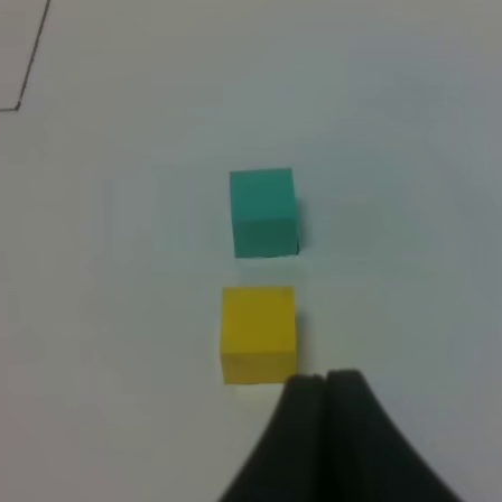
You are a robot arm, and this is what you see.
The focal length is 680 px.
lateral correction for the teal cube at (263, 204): left
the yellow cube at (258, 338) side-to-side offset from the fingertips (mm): 17 to the left
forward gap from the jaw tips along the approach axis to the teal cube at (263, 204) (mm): 294
